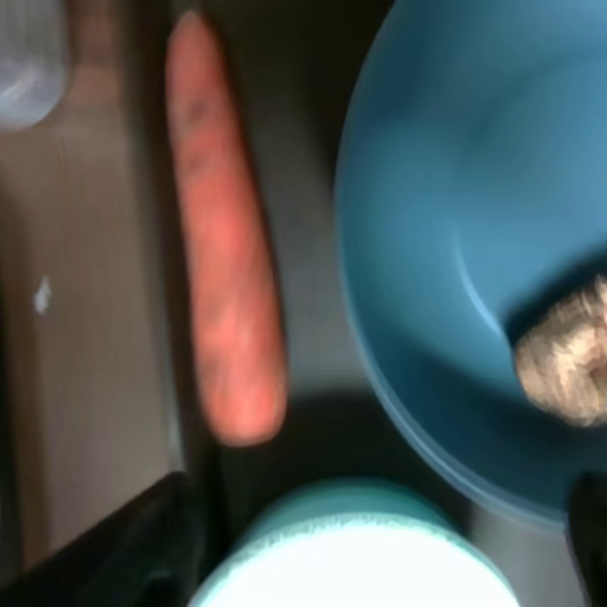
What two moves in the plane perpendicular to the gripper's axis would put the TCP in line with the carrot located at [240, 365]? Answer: Left 45 millimetres, down 22 millimetres
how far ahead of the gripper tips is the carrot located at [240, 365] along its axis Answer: Approximately 77 millimetres
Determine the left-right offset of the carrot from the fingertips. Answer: Left 45 millimetres
